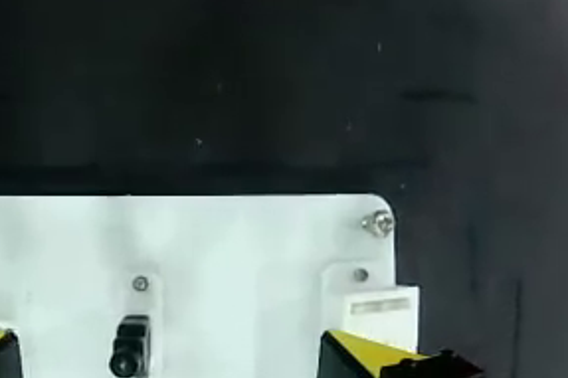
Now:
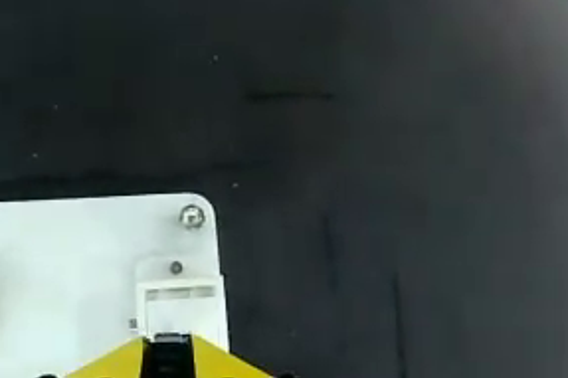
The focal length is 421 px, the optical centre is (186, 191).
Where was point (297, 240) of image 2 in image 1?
[453, 246]
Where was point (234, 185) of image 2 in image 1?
[401, 187]
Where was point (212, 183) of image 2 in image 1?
[384, 184]
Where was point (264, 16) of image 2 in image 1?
[417, 10]
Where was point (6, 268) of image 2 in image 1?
[169, 274]
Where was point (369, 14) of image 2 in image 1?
[501, 20]
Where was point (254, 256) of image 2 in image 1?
[418, 261]
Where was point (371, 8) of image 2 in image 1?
[502, 13]
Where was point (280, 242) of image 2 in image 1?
[439, 248]
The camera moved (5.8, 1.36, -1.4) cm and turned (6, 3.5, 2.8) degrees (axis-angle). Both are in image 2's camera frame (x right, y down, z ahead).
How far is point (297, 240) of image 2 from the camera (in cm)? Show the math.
In image 1: (453, 246)
Lens distortion: too large to triangulate
Depth by eye ≈ 16.6 cm
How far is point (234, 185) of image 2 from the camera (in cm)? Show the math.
In image 1: (401, 187)
Lens distortion: too large to triangulate
Depth by eye ≈ 17.1 cm
